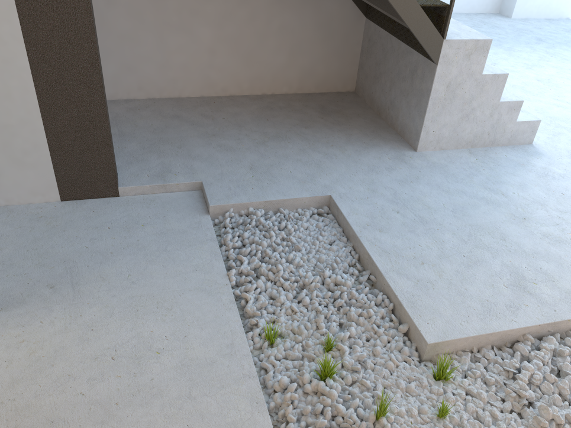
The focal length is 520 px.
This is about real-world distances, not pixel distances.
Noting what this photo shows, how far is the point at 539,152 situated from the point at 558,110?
986mm

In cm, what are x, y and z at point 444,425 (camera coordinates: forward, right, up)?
(185, 58, -77)

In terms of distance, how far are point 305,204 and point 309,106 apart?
4.51 feet

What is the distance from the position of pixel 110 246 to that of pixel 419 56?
2.28m

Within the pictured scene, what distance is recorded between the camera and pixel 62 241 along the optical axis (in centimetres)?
260

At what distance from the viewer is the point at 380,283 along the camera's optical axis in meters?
2.49

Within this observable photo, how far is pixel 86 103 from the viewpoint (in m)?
2.67

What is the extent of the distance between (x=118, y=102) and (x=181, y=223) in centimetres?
161

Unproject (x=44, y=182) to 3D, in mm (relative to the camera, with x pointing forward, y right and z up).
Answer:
(2827, -1293, 167)

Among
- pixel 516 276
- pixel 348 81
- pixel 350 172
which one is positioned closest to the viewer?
pixel 516 276

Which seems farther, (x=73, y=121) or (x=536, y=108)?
(x=536, y=108)

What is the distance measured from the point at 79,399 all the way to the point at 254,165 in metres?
1.83

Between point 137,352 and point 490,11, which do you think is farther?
point 490,11

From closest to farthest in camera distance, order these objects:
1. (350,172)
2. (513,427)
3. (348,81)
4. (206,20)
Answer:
(513,427)
(350,172)
(206,20)
(348,81)

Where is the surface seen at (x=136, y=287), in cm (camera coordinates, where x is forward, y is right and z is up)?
(236, -68, -33)

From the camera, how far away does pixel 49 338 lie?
2060 mm

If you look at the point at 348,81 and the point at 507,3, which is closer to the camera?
the point at 348,81

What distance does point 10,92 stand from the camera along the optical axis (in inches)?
100

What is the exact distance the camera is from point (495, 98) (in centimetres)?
355

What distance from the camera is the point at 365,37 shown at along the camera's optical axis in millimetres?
4250

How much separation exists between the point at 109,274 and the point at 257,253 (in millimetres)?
709

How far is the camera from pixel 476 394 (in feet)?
6.50

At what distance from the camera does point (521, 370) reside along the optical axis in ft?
6.80
